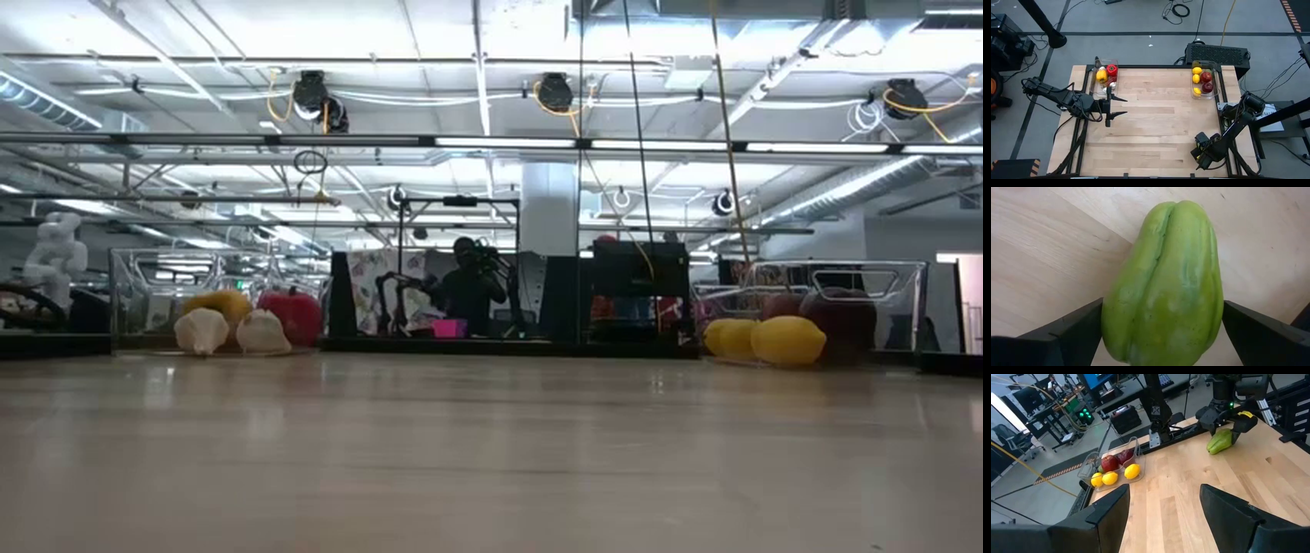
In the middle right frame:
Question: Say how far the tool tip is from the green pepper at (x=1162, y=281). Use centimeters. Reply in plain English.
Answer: Straight-line range from the fingertips to the green pepper at (x=1162, y=281): 3.3 centimeters.

